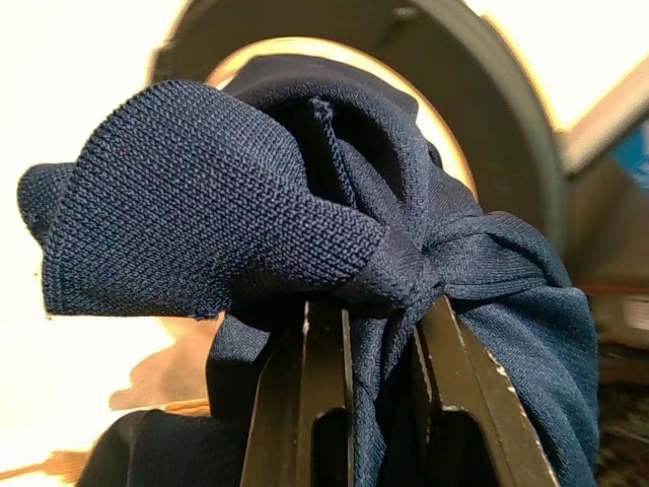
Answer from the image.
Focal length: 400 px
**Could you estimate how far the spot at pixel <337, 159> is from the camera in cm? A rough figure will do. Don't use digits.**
nine centimetres

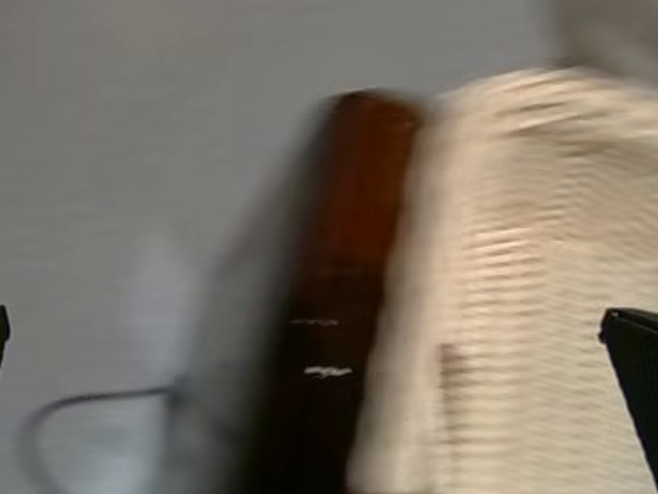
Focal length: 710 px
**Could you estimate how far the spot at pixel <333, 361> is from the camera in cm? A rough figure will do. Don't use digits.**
twenty-three centimetres

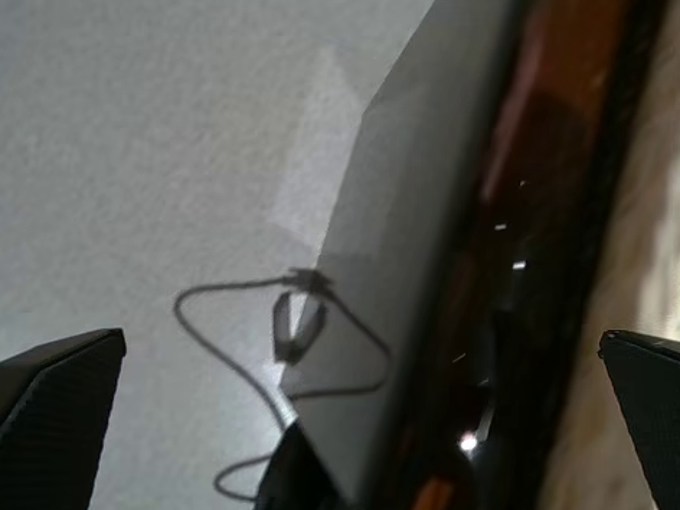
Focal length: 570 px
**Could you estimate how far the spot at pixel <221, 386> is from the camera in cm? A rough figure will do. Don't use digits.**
fifty-three centimetres

